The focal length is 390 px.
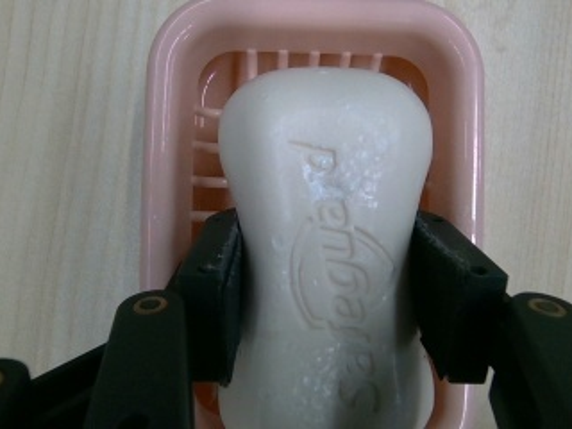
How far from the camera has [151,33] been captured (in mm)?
126

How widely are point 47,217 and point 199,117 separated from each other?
0.064 meters

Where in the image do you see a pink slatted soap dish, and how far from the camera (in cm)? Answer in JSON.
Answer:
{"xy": [170, 115], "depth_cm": 9.9}

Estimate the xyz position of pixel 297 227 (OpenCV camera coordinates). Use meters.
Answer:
(0.002, 0.003, 0.073)

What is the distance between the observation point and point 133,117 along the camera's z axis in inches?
4.94

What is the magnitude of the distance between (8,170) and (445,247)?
0.132 m

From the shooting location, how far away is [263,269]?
76 millimetres

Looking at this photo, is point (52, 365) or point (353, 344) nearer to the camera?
point (353, 344)

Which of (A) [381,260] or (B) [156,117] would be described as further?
(B) [156,117]

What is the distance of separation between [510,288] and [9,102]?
0.575ft

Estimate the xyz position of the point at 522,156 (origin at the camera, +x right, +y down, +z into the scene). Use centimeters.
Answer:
(7.9, -2.0, 12.9)

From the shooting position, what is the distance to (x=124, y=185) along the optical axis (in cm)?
12.6

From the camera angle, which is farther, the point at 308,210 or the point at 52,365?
the point at 52,365

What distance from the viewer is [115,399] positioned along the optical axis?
0.048 m

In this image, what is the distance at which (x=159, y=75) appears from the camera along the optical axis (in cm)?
9.8

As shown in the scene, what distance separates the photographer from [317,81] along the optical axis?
0.251 ft

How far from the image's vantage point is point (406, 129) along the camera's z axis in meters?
0.074
